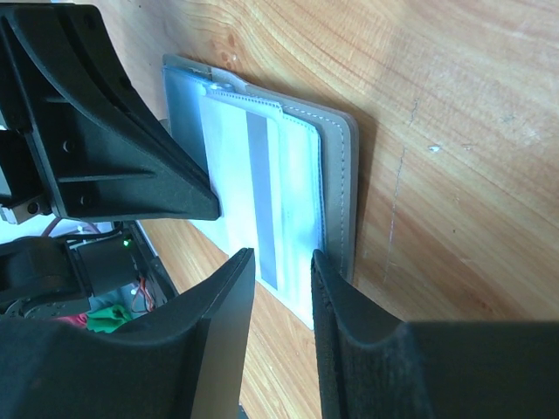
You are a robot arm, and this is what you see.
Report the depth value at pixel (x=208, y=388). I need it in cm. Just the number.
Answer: 7.6
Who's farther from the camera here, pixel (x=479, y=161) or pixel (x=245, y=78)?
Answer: pixel (x=245, y=78)
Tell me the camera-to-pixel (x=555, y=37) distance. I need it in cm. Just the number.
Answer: 6.8
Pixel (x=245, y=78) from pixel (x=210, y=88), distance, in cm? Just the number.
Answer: 1.9
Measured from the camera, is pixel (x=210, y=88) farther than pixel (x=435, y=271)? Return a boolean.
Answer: True
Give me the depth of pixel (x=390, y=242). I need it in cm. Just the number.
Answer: 12.0
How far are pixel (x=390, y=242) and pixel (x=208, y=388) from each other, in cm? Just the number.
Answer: 7.2
